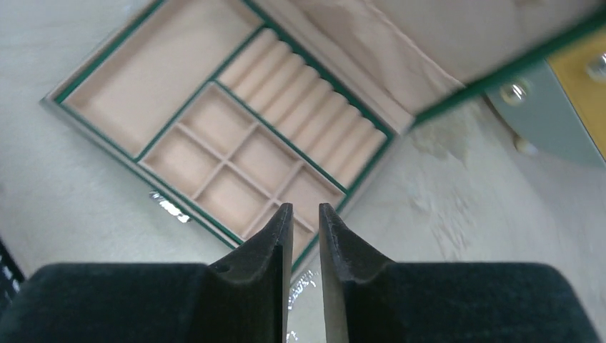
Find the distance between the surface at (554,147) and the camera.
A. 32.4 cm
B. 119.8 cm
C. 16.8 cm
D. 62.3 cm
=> A.
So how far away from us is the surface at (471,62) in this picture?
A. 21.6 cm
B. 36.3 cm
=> A.
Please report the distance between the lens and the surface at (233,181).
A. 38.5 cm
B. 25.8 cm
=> B.
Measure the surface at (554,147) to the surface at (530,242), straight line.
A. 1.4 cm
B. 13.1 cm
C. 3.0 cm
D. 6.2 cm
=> B.
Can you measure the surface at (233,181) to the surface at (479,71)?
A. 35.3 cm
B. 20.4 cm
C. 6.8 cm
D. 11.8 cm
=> B.
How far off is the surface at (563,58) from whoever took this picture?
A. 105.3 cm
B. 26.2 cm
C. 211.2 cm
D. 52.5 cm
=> B.
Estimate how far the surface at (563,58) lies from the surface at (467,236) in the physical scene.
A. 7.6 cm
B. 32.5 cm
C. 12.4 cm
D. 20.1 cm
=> D.
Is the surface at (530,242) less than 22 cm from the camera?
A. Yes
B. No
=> B.
